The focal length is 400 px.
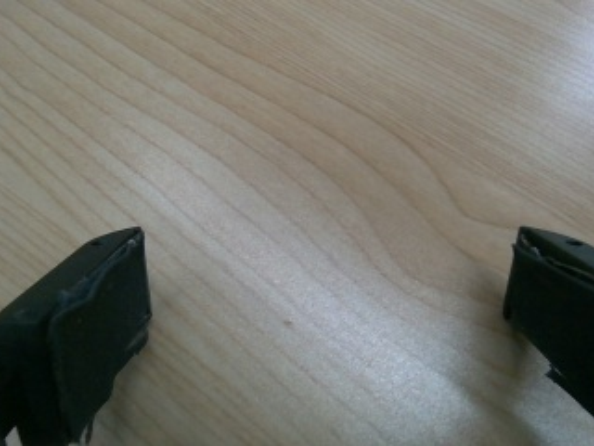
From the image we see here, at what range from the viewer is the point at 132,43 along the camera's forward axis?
14.5cm

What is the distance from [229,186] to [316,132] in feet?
0.107

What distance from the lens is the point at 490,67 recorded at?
140 millimetres

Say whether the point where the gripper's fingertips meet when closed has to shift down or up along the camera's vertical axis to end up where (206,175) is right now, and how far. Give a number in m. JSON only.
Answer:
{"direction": "up", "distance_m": 0.020}

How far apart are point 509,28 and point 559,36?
18mm

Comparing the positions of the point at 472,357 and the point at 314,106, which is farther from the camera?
the point at 314,106

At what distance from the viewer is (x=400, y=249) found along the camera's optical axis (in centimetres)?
10.8

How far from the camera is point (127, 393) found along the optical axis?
9.2 centimetres

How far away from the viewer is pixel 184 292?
103 mm

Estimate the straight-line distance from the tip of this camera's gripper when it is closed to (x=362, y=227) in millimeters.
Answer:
12

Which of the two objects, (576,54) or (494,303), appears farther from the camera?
(576,54)

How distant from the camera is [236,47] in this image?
0.144 meters

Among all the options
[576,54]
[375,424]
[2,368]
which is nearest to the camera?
[2,368]

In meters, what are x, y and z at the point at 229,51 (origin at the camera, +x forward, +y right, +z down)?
(0.143, -0.024, -0.061)

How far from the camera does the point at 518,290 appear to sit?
0.082 metres

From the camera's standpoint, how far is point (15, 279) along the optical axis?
0.104m

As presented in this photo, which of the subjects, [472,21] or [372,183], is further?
[472,21]

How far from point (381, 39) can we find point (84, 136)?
0.351 feet

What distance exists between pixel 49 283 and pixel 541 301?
0.087 meters

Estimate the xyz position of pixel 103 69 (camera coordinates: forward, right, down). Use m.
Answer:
(0.139, -0.068, -0.054)

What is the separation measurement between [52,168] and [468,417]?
0.131 metres

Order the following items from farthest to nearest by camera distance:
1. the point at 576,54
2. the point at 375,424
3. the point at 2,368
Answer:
the point at 576,54
the point at 375,424
the point at 2,368

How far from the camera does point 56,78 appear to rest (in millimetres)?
137

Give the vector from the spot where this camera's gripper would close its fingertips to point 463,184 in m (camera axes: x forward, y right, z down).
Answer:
(0.005, 0.041, -0.017)

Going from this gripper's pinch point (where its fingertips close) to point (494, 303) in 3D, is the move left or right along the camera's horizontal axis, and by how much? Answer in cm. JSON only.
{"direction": "right", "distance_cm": 4.3}

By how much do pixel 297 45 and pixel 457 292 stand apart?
100mm

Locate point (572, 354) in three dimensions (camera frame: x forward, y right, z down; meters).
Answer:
(0.070, 0.048, 0.023)
